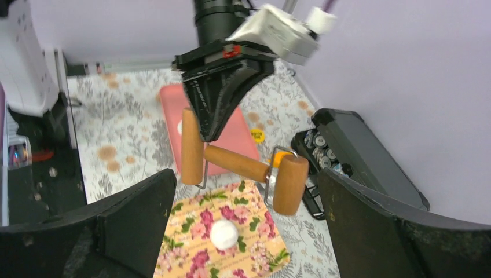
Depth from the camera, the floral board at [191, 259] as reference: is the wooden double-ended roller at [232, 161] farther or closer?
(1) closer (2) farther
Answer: (1)
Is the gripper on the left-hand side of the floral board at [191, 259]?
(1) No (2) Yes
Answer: (1)
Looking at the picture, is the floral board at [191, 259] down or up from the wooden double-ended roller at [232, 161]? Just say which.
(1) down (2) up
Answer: (1)
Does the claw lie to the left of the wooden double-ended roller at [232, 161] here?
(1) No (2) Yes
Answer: (1)
